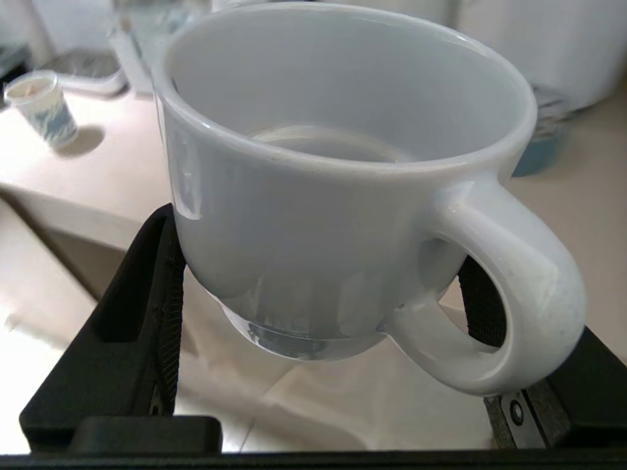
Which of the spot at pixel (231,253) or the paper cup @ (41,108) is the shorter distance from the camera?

the spot at pixel (231,253)

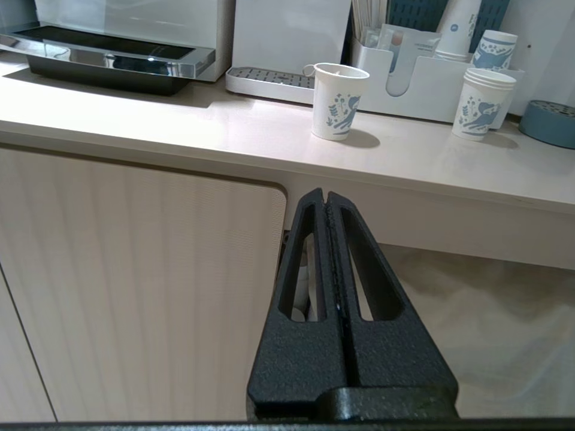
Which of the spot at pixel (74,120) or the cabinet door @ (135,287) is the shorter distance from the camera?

the spot at pixel (74,120)

